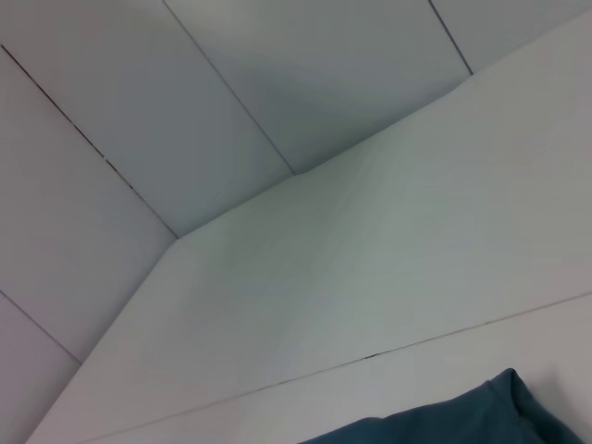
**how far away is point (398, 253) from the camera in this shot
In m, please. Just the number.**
0.653

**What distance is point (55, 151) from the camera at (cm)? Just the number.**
120.2

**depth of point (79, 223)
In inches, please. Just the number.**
47.1

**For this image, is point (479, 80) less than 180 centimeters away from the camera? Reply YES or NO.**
YES.

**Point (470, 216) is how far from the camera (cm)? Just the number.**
61.6

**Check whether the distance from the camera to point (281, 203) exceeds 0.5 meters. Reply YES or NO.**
YES.

